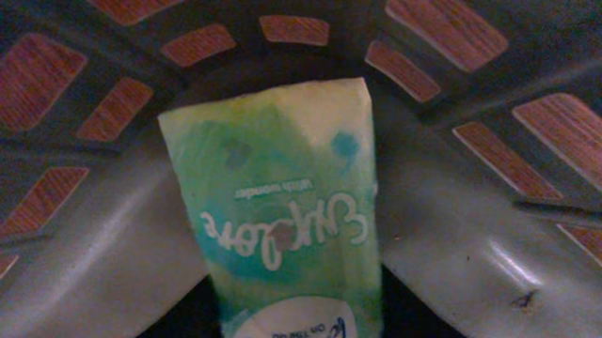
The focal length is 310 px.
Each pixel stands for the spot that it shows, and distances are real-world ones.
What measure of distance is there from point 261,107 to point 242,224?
1.04 inches

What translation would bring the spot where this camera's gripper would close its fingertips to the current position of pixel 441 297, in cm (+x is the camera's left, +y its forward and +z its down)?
(-4.7, 0.4, 0.8)

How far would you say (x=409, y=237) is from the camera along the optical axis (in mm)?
100

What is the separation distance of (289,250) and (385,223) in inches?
1.72

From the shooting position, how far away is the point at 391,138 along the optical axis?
0.098m

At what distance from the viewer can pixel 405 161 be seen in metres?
0.099

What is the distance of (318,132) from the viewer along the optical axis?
6.6 centimetres

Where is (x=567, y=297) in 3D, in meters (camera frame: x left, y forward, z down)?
(-0.082, 0.094, 0.039)

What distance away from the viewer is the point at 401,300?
0.228ft

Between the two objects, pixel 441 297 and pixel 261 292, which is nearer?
pixel 261 292

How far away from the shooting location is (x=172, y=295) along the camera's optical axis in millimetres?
113

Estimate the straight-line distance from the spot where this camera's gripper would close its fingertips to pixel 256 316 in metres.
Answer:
0.027

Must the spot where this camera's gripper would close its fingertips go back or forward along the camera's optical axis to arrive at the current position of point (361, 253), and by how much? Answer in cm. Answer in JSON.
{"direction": "back", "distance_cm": 2.7}

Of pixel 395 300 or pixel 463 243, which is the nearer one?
pixel 395 300

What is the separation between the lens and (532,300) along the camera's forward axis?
0.097m

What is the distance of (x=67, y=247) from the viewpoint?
0.116 m

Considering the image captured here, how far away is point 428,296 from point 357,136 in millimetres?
66

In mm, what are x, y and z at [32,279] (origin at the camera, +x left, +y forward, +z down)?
(100, 113, 41)

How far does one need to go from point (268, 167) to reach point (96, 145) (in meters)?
0.065

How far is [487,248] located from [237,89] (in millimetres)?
97

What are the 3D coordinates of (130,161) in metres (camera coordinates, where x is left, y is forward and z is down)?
(0.061, 0.108, -0.003)

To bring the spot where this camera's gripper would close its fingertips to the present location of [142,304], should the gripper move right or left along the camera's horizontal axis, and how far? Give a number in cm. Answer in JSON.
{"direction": "left", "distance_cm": 5.8}

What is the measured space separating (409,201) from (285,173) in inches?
2.03

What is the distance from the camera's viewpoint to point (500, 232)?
0.314 ft

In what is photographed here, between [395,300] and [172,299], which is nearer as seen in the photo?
[395,300]
